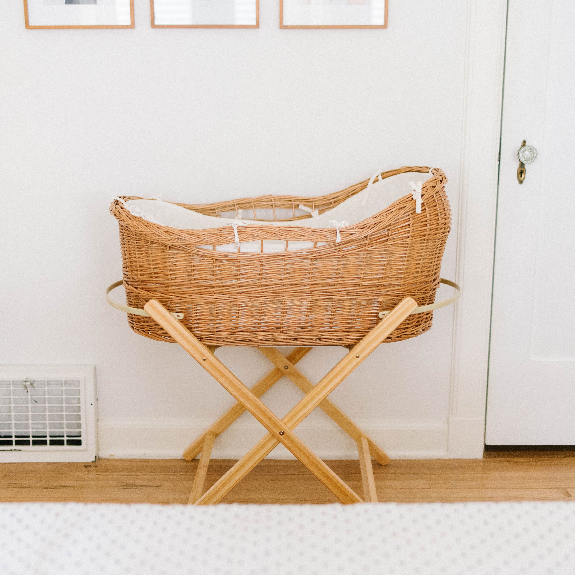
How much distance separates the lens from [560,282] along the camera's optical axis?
5.31 feet

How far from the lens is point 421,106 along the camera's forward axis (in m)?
1.52

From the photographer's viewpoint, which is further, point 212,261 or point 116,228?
point 116,228

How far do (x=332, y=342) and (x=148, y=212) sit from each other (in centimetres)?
63

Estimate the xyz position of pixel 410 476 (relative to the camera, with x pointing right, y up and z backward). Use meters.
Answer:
(0.38, -0.58, -1.58)

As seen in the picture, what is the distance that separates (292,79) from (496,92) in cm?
60

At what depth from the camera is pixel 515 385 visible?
5.49 ft

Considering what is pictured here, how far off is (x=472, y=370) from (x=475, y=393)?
0.08 meters

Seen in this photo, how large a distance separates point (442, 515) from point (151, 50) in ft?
4.78

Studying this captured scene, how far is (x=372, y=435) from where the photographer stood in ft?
5.50

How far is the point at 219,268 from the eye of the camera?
112 cm

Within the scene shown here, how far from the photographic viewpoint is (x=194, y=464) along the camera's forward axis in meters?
1.65

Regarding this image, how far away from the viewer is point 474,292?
1606 mm

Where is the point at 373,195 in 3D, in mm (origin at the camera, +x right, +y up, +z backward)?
(242, 262, -1443)

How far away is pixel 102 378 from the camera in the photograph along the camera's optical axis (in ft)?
5.50

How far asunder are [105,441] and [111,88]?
112 centimetres

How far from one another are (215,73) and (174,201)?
15.8 inches

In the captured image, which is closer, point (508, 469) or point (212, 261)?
point (212, 261)

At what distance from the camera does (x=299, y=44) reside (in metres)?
1.49

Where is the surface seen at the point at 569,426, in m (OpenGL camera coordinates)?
(0.93, -0.46, -1.69)

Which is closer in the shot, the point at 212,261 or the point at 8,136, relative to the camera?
the point at 212,261
